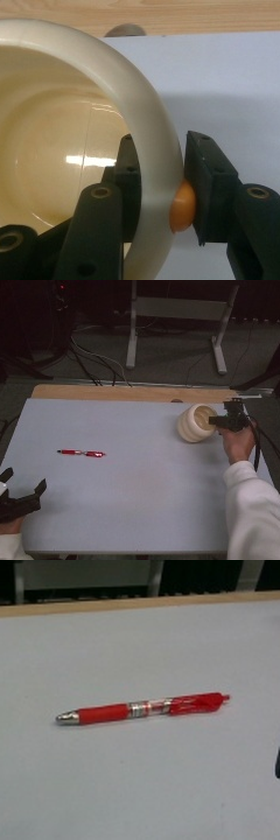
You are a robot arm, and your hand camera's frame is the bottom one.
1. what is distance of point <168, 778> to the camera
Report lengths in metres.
approximately 0.228 metres
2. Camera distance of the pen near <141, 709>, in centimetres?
approximately 27.3 centimetres
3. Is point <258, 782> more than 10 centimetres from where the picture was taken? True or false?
true
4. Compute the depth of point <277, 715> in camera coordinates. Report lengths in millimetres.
approximately 309 millimetres
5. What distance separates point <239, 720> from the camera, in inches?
approximately 11.6 inches
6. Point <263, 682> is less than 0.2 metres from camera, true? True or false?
false
